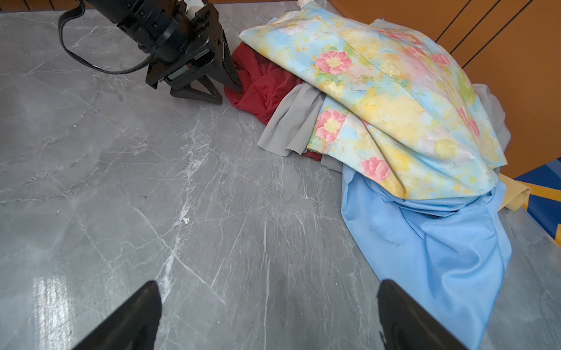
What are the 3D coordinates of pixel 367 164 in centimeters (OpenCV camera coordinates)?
(10.7, -1.3, 30.3)

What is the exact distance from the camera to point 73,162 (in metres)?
0.26

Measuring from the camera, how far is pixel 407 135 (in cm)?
27.5

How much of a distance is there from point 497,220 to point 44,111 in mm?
550

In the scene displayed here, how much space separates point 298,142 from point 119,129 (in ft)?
0.77

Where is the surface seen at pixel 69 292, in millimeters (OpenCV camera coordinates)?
(-189, 98, 210)

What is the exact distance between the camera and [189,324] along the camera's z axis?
0.23m

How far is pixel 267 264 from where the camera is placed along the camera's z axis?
0.27m

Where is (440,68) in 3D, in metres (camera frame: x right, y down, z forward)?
(0.236, -0.150, 0.354)

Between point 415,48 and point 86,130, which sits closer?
point 86,130

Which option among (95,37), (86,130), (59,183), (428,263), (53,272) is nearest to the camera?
(53,272)

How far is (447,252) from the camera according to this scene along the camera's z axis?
0.30 m

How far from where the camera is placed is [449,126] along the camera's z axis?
0.905 ft

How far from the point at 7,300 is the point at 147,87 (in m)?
0.26

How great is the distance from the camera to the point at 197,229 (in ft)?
0.87

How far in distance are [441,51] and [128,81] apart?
1.590 feet

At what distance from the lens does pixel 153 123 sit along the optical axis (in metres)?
0.31

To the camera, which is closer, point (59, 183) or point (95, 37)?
point (59, 183)

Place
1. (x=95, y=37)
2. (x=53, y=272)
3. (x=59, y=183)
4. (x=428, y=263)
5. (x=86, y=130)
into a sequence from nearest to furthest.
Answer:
1. (x=53, y=272)
2. (x=59, y=183)
3. (x=86, y=130)
4. (x=428, y=263)
5. (x=95, y=37)

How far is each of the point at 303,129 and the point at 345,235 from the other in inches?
5.62

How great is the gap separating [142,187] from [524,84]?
60.1 cm

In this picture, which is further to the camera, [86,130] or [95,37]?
[95,37]

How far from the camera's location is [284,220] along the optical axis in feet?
0.97
